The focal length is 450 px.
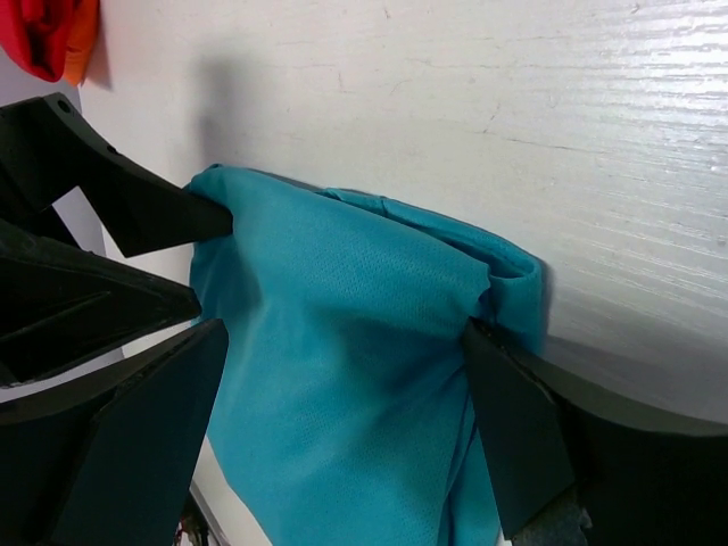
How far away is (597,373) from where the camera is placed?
0.12 m

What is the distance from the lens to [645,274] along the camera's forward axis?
10.6 centimetres

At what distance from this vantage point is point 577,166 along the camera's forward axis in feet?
0.37

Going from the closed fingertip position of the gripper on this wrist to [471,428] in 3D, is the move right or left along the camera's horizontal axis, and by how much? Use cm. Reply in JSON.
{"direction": "right", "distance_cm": 4.2}

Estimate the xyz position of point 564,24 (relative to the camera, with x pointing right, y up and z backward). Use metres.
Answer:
(0.049, 0.062, -0.108)

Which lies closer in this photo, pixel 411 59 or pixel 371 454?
pixel 411 59

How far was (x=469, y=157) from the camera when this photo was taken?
13.8cm

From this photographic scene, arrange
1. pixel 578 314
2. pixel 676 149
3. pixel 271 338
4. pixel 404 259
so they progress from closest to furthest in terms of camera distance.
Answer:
pixel 676 149 < pixel 578 314 < pixel 404 259 < pixel 271 338

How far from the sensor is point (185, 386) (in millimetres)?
115

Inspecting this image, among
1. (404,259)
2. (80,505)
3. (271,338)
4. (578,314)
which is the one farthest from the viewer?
(271,338)

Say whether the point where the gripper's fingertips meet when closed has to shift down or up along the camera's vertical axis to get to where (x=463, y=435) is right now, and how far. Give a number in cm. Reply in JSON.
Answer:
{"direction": "down", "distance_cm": 3.6}

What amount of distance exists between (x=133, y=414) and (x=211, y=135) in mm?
237

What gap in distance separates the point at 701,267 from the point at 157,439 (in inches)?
4.98

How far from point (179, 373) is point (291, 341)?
90mm

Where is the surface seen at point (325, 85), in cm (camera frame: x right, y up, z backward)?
(-1.6, 8.1, -18.5)

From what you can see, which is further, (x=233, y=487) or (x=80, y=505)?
(x=233, y=487)

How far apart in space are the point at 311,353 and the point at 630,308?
0.12m

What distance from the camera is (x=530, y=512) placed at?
0.09 meters

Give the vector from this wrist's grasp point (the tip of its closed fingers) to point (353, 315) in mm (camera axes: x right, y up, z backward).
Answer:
(2, 3, -17)

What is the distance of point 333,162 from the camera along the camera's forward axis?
0.19 metres

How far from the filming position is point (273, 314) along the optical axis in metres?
0.21

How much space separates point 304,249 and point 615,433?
5.47 inches

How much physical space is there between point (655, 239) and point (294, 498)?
17.9cm

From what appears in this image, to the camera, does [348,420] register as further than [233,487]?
No

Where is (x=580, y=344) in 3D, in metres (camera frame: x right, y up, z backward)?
(0.060, -0.018, -0.122)

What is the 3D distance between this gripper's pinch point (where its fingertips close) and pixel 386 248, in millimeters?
30

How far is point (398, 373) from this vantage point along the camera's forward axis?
161 mm
